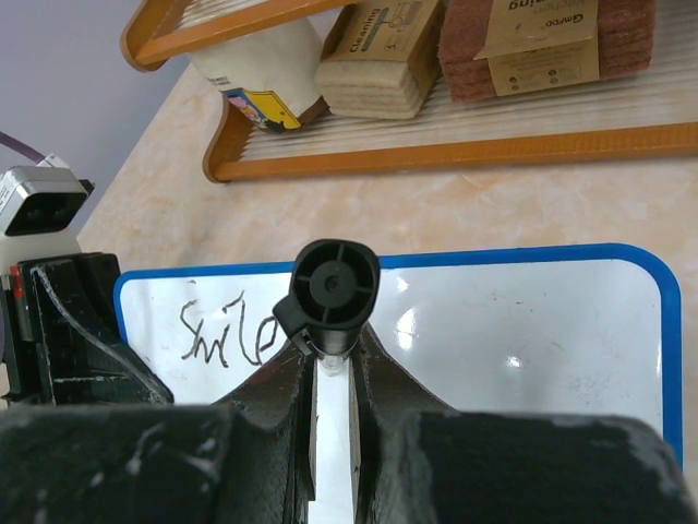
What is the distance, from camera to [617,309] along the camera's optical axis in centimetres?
15.7

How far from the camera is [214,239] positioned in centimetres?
48.5

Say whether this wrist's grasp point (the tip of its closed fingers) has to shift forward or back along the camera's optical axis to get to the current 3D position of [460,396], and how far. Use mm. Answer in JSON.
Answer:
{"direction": "forward", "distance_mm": 38}

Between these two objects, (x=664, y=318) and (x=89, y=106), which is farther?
(x=89, y=106)

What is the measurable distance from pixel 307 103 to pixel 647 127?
302 mm

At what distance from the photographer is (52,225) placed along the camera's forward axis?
0.291m

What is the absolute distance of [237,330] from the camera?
0.780 feet

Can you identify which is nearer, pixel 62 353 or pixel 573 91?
pixel 62 353

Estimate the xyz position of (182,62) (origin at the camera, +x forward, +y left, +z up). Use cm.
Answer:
(75.3, 29.6, 36.0)

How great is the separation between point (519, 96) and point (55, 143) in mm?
644

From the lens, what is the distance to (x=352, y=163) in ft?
1.339

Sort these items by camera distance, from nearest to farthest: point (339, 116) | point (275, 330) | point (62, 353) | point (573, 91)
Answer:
point (275, 330)
point (62, 353)
point (573, 91)
point (339, 116)

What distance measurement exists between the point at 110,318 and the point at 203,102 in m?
0.450

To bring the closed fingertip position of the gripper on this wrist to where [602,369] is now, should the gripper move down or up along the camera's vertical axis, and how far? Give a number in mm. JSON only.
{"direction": "down", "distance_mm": 19}

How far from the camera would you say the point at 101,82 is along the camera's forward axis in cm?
66.4

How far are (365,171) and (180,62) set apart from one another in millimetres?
538

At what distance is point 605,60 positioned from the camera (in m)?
0.306

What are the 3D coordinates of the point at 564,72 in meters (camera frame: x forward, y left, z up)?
(0.321, -0.163, 0.146)

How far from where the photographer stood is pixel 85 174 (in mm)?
672

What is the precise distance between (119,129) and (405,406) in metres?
0.775

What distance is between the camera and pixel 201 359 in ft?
0.835

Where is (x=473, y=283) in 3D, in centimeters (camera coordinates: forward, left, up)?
(17.8, -5.2, -0.7)

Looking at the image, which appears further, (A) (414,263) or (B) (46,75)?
(B) (46,75)

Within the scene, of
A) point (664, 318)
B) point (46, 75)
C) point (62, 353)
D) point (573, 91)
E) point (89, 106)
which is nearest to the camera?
point (664, 318)

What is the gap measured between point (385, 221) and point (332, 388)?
20.2 cm

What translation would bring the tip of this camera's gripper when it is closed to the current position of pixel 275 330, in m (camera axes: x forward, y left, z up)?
(0.077, 0.035, -0.014)

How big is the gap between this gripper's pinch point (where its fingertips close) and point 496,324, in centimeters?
7.0
